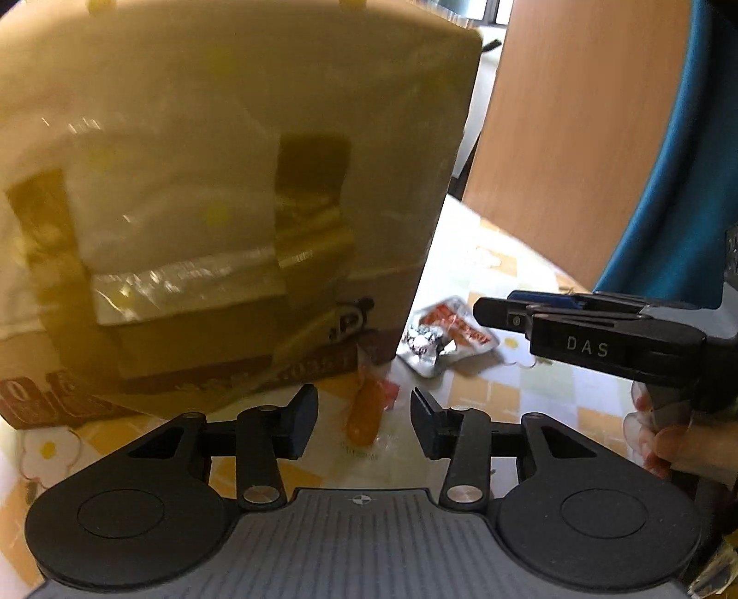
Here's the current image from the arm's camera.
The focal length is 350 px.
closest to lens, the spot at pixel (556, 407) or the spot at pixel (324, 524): the spot at pixel (324, 524)
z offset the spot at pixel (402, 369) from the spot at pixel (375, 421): 2 inches
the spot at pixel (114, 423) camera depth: 7 inches
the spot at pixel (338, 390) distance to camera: 9 inches
